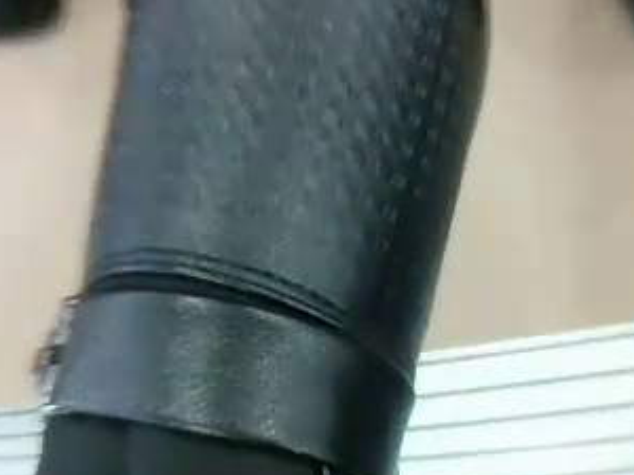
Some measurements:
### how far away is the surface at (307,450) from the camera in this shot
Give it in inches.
4.2 inches

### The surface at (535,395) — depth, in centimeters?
61.5 centimeters

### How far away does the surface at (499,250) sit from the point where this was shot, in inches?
18.6 inches

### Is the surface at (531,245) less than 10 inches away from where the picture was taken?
Nope

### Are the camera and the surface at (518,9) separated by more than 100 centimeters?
Nope

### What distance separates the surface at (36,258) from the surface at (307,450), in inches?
23.0 inches

